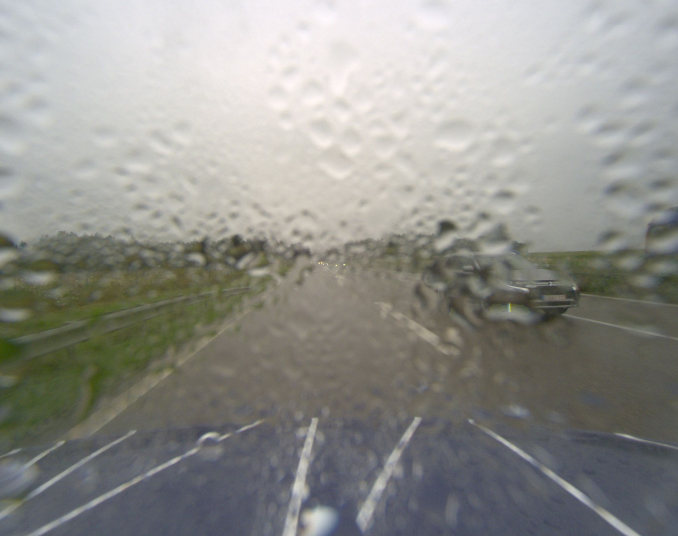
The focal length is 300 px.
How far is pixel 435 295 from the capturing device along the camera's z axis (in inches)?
422

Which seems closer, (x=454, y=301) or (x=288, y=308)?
(x=454, y=301)

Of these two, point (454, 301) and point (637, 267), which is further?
point (637, 267)

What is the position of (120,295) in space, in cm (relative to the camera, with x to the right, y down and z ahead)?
(-1118, 140, 1462)

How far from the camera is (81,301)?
485 inches

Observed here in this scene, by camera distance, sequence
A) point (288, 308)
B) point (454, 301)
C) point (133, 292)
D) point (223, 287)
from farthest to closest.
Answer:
point (223, 287) > point (133, 292) > point (288, 308) > point (454, 301)

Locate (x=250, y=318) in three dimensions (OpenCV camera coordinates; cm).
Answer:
(-268, 151, 896)

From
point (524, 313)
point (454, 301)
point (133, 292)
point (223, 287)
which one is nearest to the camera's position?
point (524, 313)

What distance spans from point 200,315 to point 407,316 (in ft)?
21.2

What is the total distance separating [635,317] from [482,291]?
11.0 ft

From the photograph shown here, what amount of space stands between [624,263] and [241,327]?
1471 cm

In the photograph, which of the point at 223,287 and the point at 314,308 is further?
the point at 223,287

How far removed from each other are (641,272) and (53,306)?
72.0 feet

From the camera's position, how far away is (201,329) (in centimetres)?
727

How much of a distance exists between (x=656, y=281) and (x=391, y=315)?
8.43m

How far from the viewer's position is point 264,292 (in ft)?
56.3

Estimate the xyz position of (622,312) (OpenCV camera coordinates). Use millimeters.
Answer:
(7442, 1180, 8698)

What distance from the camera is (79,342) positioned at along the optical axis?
13.3ft

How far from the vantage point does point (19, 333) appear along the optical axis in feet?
25.9

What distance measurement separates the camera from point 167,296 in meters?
15.9

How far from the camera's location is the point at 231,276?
93.6 feet

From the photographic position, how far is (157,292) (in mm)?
17445

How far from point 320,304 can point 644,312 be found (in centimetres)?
914
